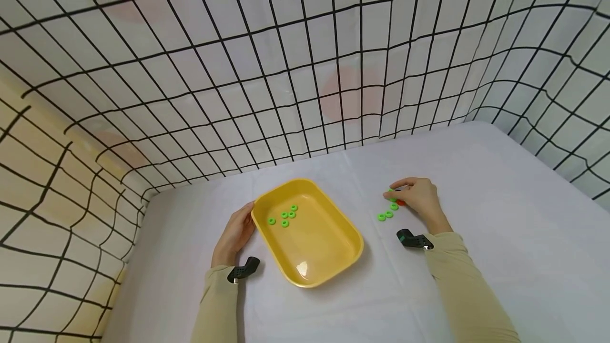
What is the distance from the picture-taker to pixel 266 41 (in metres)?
0.425

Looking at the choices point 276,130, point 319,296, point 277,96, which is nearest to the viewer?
point 319,296

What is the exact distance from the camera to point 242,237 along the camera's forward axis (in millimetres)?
503

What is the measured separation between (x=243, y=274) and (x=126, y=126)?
43.9 centimetres

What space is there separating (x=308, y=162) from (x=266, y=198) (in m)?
0.195

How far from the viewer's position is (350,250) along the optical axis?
45.5cm

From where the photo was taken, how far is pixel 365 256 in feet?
1.513

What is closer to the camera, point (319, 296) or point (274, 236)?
point (319, 296)

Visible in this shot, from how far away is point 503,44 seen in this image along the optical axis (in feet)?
1.652

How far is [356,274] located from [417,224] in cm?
16.9

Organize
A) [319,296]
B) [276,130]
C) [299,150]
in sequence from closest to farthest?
[319,296] < [276,130] < [299,150]

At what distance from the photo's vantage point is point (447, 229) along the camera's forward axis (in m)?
0.405

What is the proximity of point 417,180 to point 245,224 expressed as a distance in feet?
1.272

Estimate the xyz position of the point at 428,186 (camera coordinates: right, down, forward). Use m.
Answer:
(0.255, 0.032, 0.457)

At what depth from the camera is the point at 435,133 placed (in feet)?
2.111

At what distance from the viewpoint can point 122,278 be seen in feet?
1.642

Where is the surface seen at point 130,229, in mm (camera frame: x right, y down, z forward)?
(-413, 153, 559)

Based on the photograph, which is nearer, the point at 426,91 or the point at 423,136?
the point at 426,91

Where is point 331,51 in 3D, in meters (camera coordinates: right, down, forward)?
(0.062, -0.268, 0.458)

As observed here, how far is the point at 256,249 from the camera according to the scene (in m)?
0.506

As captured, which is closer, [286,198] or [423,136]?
[286,198]

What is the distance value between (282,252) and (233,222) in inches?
4.95

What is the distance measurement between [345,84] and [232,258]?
48.4 cm
